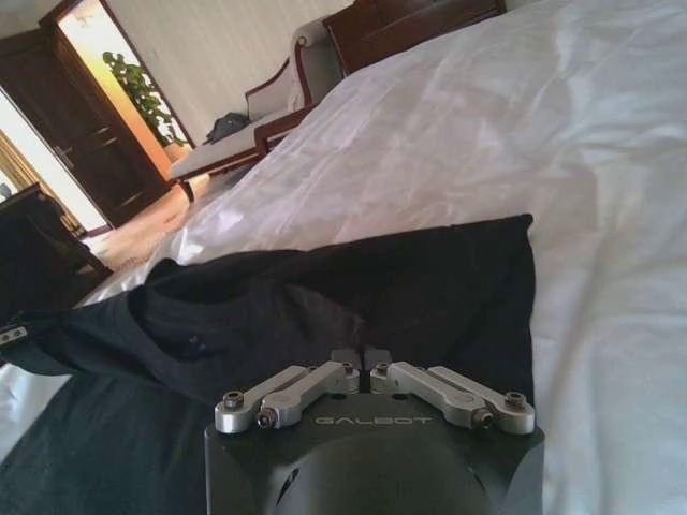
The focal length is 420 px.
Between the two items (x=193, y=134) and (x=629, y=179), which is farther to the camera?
(x=193, y=134)

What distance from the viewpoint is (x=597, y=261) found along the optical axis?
320mm

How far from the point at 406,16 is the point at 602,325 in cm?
303.0

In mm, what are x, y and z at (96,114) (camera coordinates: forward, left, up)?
(4509, 2618, 1594)

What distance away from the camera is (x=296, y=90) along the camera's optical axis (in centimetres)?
312.3

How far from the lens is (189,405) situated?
37.4 centimetres

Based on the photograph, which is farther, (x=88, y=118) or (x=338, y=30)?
(x=88, y=118)

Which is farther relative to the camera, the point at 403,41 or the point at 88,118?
the point at 88,118

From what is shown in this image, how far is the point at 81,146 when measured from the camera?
14.305 feet

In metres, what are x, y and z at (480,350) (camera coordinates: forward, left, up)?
(0.302, -0.102, -0.064)

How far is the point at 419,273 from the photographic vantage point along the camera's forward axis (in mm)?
375

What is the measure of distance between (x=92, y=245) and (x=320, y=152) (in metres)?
4.39

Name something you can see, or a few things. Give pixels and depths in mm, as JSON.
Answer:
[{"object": "shirt", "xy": [354, 279], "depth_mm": 399}]

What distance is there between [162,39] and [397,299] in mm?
4494

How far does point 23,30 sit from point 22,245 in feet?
8.28

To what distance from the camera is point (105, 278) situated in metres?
3.18

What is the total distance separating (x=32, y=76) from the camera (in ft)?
13.38

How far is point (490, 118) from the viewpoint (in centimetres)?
63.1
